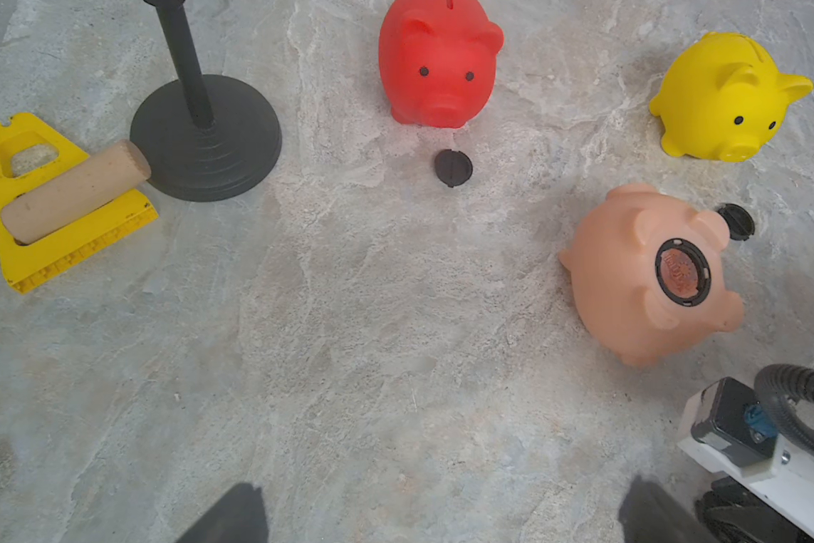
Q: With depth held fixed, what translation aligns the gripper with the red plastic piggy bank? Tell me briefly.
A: Approximately 0.004 metres left and 0.041 metres up.
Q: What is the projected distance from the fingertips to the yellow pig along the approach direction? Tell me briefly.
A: 0.368 metres or so.
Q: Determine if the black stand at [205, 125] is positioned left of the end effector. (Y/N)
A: Y
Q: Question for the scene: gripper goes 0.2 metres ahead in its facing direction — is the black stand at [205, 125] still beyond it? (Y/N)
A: Y
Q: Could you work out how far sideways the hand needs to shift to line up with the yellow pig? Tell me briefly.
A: Close to 0.248 metres right.
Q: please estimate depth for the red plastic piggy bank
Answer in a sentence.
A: That's 0.372 metres.
